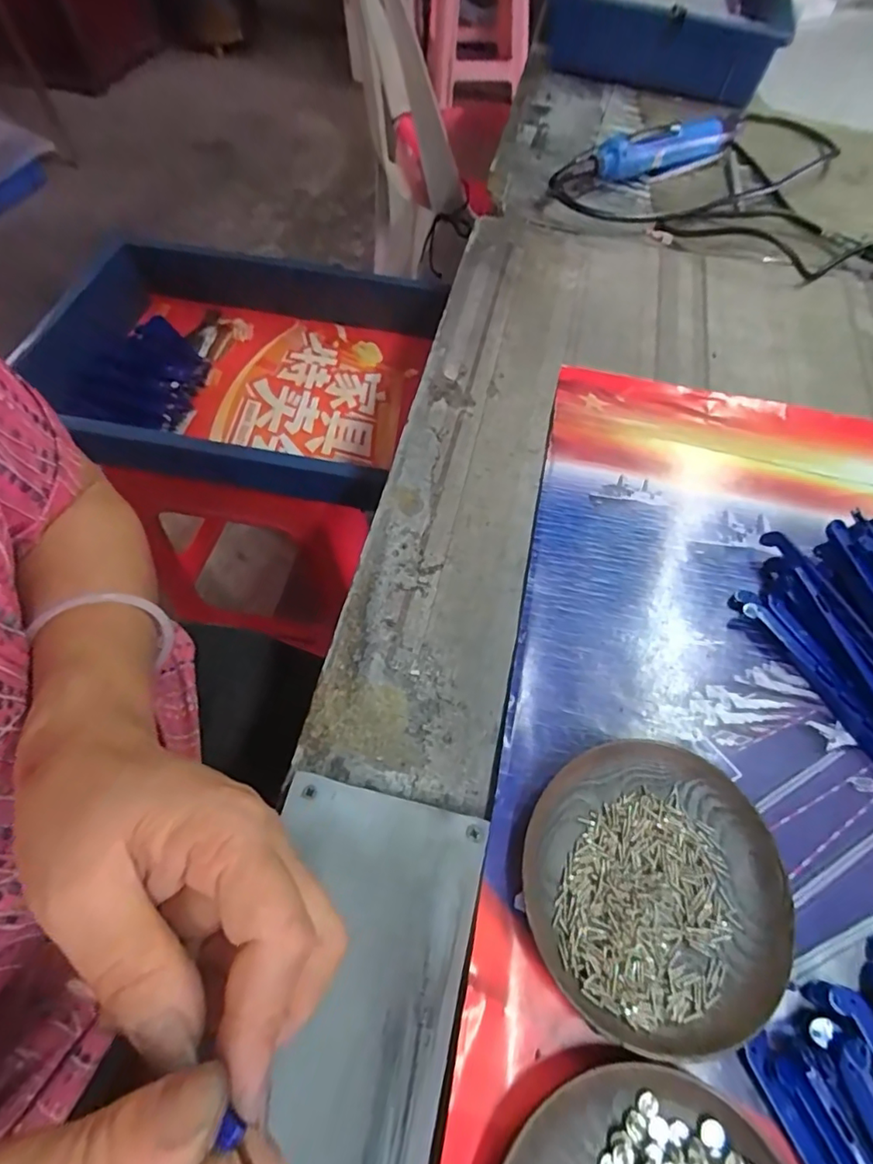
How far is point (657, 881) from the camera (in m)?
0.238
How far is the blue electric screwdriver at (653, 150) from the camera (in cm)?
57.9
